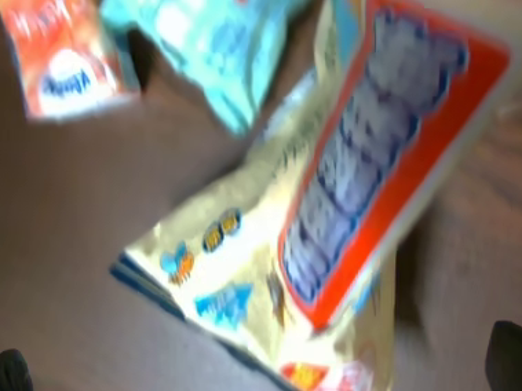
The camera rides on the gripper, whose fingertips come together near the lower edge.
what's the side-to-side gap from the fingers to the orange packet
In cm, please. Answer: 7.6 centimeters to the left
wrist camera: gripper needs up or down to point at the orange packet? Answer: up
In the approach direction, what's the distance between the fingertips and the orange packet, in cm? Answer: 13.2 centimeters
